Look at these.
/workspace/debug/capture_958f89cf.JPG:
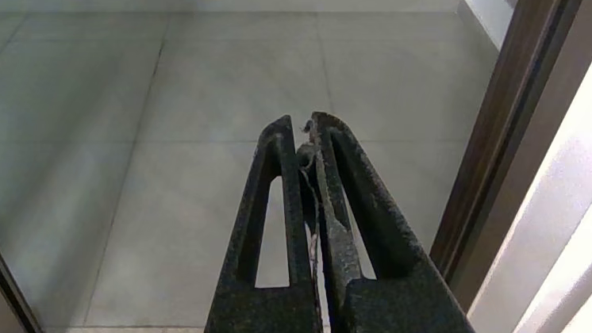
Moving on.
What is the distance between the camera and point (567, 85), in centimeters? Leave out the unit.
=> 47.2
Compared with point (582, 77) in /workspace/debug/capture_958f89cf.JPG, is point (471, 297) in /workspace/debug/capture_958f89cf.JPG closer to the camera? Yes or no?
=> No
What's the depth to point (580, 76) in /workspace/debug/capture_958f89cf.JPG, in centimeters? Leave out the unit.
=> 45.7
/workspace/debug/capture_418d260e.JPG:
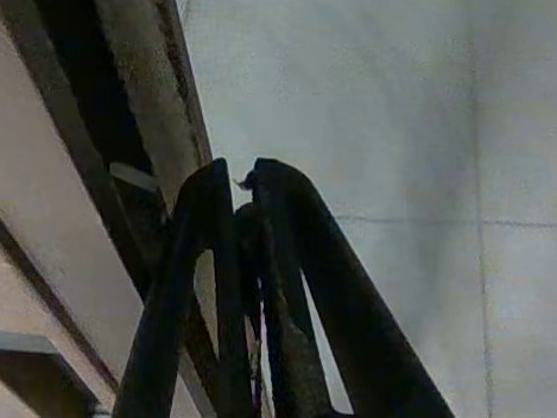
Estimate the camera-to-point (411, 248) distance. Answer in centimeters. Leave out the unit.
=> 143.6
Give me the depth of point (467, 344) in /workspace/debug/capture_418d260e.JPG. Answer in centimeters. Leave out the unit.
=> 134.1
